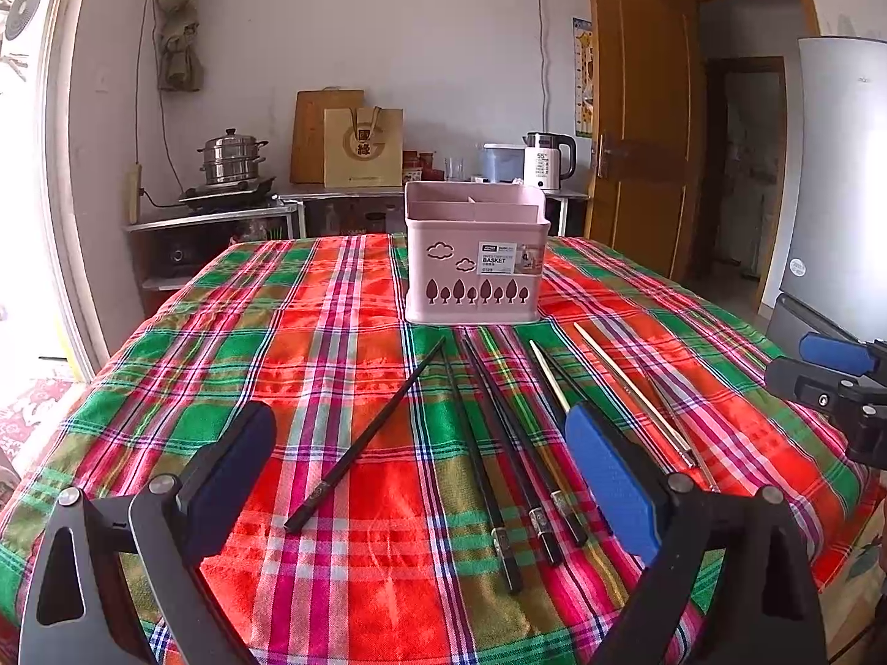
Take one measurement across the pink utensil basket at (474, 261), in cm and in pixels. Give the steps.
Real size ≈ 13.9 cm
Opposite edges: (408, 253), (544, 253)
Apparent size = 544 − 408 = 136 px
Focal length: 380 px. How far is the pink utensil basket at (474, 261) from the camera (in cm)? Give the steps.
Depth = focal length × real size ÷ apparent size = 380 × 13.9 ÷ 136 = 38.8 cm
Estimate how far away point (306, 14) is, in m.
1.329
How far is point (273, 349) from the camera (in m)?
0.333
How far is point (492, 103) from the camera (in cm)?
160.8
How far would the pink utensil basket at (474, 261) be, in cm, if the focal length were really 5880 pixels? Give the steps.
Depth = focal length × real size ÷ apparent size = 5880 × 13.9 ÷ 136 = 601.0 cm
